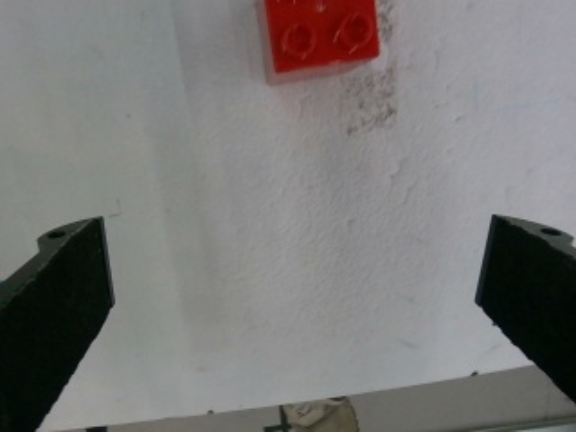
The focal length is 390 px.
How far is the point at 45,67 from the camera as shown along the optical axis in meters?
0.142

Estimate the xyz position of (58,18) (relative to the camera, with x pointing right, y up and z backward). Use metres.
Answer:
(-0.086, 0.074, -0.139)

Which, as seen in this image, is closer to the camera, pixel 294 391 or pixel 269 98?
pixel 269 98

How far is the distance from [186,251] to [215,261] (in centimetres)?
1.3

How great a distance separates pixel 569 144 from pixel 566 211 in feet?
0.098

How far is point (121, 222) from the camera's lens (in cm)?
15.9

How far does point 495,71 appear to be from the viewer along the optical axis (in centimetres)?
16.8

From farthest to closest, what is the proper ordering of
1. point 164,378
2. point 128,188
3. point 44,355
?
point 164,378, point 128,188, point 44,355

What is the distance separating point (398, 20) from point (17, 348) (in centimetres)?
16.4

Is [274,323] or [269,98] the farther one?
[274,323]

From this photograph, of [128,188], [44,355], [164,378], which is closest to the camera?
[44,355]

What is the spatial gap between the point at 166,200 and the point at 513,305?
0.410 ft

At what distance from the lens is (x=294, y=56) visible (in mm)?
114

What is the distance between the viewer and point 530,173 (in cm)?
18.1

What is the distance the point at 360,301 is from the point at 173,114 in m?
0.116

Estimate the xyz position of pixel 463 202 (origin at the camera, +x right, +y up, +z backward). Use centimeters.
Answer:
(7.6, 0.6, -17.9)

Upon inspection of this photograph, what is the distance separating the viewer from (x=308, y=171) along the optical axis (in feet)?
0.544

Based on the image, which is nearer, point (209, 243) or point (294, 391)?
point (209, 243)

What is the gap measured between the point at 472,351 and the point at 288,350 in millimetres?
90

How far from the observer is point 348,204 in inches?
6.75

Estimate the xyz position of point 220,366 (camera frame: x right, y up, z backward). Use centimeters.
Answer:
(-3.2, -7.0, -18.1)

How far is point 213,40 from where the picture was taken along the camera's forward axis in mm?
149

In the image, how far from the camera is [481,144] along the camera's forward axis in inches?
6.86
